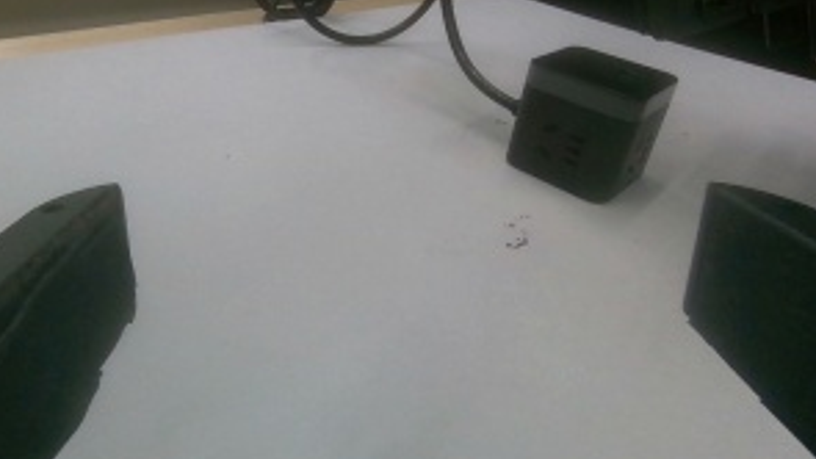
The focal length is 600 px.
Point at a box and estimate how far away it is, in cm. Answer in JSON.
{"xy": [590, 120], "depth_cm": 28.1}
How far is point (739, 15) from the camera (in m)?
0.275
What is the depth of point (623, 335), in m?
0.217
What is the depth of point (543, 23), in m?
0.598
